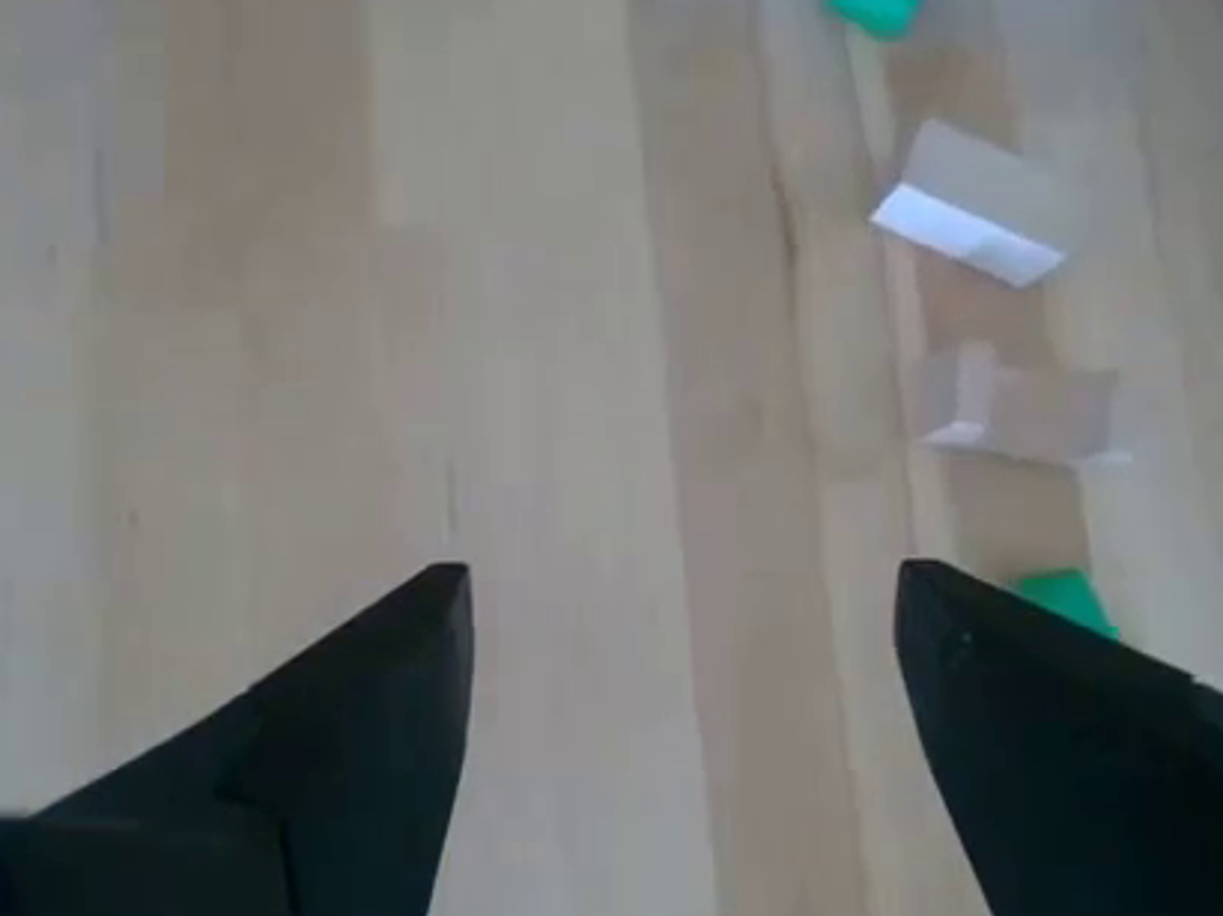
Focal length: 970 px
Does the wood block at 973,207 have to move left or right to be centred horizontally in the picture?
Left

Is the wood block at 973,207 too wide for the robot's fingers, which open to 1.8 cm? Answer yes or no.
Yes

